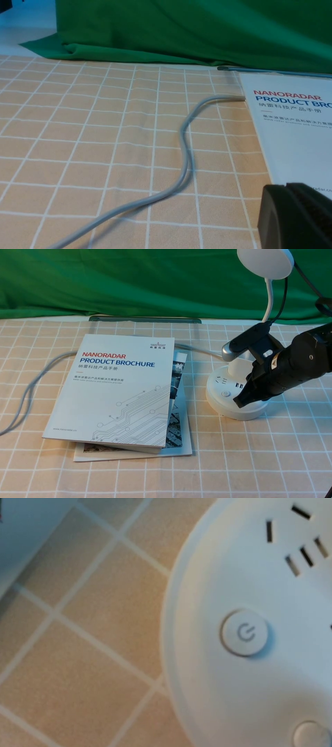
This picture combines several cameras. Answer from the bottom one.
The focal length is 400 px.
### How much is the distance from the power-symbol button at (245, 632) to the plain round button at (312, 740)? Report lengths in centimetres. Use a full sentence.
A string stretched from the power-symbol button at (245, 632) to the plain round button at (312, 740) would measure 4.1 cm.

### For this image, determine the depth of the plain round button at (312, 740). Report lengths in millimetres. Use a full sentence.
From the lens, the plain round button at (312, 740) is about 131 mm away.

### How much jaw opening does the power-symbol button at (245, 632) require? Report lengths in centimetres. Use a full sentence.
The width of the power-symbol button at (245, 632) is 1.5 cm.

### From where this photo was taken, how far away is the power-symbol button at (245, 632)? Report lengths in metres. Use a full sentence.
From where the picture was taken, the power-symbol button at (245, 632) is about 0.129 m away.

